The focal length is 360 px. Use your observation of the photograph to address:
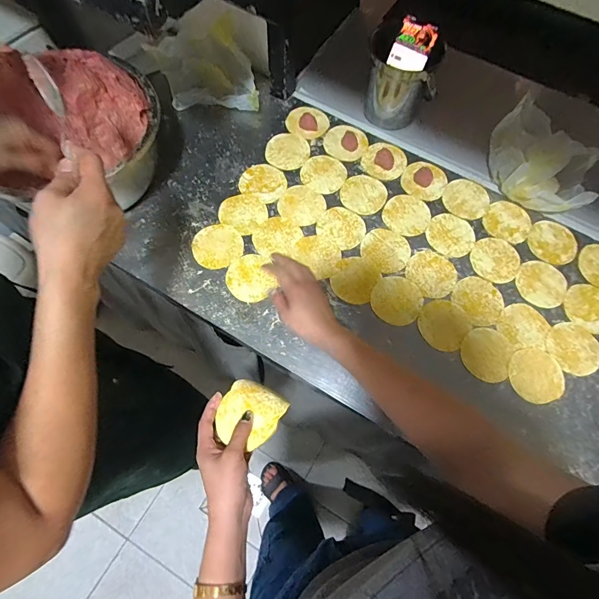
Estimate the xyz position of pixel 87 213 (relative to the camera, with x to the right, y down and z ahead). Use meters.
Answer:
(-0.193, -0.078, 0.332)

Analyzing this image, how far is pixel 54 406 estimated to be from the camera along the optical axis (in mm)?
305

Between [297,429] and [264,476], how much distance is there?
0.186 meters

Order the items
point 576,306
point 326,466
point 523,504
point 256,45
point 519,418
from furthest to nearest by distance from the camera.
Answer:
point 326,466 → point 256,45 → point 576,306 → point 519,418 → point 523,504

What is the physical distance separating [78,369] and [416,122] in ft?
2.427

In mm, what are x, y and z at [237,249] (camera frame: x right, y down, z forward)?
(-105, -84, 614)

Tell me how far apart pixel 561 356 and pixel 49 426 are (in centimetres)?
66.4

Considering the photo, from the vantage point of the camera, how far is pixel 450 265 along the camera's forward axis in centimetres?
61.7

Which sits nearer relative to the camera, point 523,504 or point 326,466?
point 523,504

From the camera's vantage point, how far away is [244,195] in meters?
0.657

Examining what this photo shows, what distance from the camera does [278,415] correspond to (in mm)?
446

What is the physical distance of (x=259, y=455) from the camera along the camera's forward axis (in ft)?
4.059

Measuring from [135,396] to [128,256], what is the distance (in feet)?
0.784

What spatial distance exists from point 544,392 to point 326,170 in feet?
1.691

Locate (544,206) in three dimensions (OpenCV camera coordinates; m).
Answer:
(0.418, -0.158, 0.621)

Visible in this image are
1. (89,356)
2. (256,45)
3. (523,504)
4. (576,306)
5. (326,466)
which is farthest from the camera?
(326,466)

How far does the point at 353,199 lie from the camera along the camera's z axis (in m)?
0.663

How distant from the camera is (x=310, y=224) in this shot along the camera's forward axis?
636mm

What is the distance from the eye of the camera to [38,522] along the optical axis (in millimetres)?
280

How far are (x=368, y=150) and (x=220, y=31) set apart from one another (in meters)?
0.361

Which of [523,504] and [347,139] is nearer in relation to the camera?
[523,504]

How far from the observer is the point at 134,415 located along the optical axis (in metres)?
0.601
